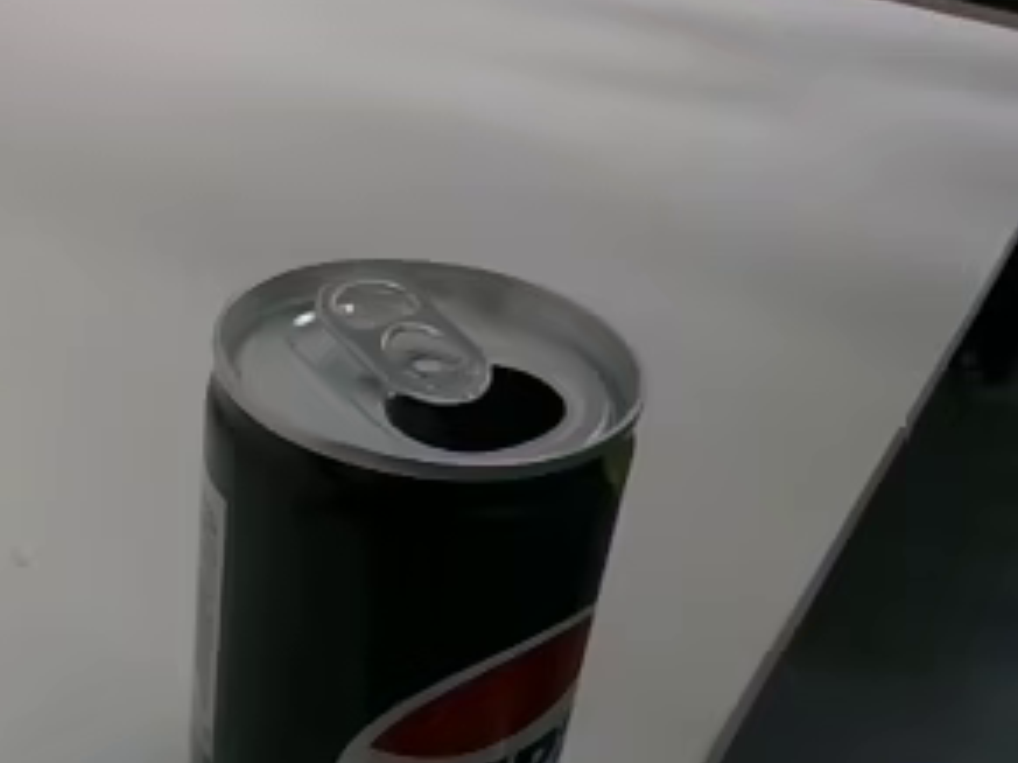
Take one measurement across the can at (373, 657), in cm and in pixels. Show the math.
True span: about 4.8 cm
Opposite edges: (197, 637), (576, 682)
Span in pixels = sqrt((576 - 197)^2 + (682 - 637)^2) = 382 px
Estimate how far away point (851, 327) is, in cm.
44.3
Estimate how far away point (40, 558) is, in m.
0.292
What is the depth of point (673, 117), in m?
0.615
